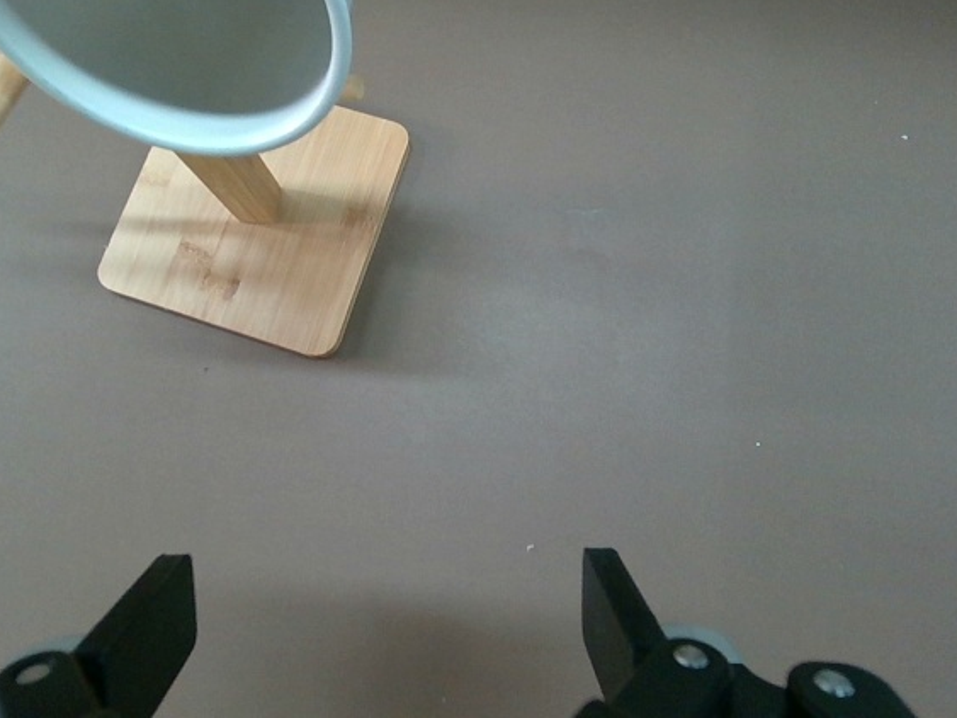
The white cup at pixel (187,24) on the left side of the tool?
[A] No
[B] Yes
[B]
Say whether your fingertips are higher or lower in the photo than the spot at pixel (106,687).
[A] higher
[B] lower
[A]
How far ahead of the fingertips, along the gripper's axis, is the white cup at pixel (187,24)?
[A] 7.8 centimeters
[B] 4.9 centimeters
[B]
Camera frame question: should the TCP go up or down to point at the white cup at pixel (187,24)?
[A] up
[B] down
[A]
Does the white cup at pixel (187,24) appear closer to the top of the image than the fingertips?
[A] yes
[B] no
[A]
